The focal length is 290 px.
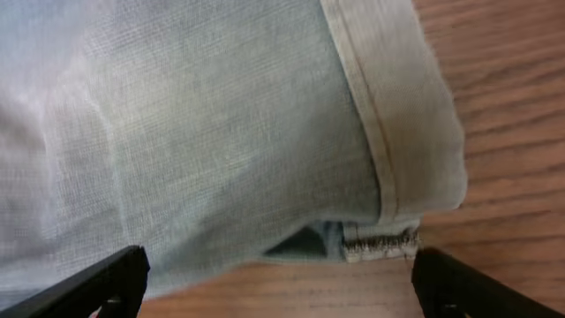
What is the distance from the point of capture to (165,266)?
17.6 centimetres

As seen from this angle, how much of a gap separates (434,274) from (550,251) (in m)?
0.079

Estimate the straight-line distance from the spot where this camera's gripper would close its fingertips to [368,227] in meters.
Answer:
0.061

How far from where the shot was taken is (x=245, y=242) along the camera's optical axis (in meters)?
0.159

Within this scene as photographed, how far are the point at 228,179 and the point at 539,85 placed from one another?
0.146 meters

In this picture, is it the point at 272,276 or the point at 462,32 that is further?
the point at 272,276

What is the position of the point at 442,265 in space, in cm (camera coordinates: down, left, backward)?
(3.0, -4.5, -7.9)

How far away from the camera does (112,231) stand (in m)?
0.187

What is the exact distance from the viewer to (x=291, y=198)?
14.7 centimetres

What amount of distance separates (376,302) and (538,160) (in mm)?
97

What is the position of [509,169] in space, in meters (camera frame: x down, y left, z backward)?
(0.005, -0.098, -0.121)

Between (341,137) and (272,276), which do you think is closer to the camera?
(341,137)

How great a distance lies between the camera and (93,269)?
7.3 centimetres

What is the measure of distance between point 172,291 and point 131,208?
0.059m

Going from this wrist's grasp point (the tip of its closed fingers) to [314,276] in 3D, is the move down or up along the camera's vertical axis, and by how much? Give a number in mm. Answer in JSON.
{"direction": "down", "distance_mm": 28}

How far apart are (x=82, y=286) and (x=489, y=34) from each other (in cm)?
16.3

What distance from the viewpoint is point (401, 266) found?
0.139 meters

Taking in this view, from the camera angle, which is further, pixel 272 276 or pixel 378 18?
pixel 272 276

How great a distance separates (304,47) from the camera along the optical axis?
135 mm

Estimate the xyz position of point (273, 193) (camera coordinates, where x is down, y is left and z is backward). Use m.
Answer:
(0.019, 0.004, -0.151)

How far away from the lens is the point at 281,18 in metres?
0.136

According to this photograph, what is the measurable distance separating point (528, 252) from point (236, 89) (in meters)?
0.152

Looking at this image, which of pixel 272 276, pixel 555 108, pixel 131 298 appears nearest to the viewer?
pixel 131 298

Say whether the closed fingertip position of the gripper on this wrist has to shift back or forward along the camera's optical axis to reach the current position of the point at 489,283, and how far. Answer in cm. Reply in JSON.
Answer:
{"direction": "back", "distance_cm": 2.8}

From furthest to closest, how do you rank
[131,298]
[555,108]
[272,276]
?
[272,276], [555,108], [131,298]

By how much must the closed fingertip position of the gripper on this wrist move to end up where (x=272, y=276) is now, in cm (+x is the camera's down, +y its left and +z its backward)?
(3.1, 0.4, -6.5)

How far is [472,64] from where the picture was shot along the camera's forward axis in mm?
120
